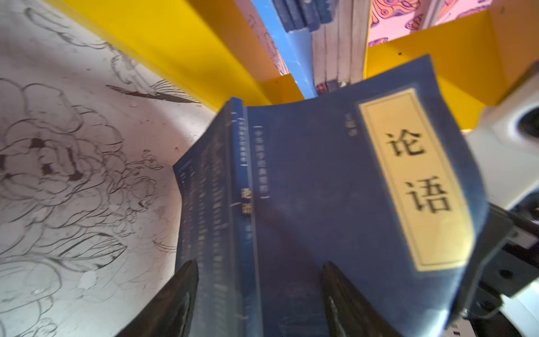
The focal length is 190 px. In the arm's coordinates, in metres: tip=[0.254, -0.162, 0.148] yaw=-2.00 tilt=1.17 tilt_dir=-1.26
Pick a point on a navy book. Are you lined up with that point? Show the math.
Navy book: pixel (343, 177)
Where the gripper would land if lowered vertically: (252, 273)
Gap right in the image: about 0.021 m
Gap up in the image: about 0.045 m
Image right, in the arm's axes = (cos(yaw), sin(yaw)) = (cos(-2.00), sin(-2.00)) = (-0.416, -0.909)
Image up, in the arm's axes = (-sin(yaw), cos(yaw)) = (0.909, -0.416)
Move = gap right * image right + gap up * image up = 0.021 * (-0.416, -0.909) + 0.045 * (0.909, -0.416) = (0.032, -0.038) m
Target = tip + move = (0.254, -0.162) + (0.032, -0.038) = (0.286, -0.200) m
Length of the move = sqrt(0.032^2 + (-0.038)^2) = 0.050 m
Lined up (within 0.02 m)? 0.050 >= 0.02, so no
